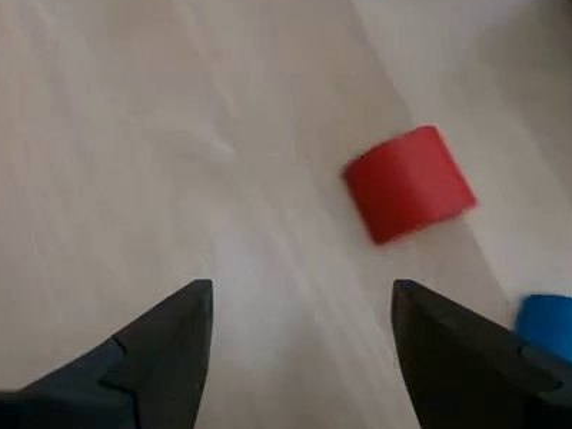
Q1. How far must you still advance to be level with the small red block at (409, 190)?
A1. About 4.2 centimeters.

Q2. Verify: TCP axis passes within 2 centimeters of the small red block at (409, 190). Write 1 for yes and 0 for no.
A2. 0

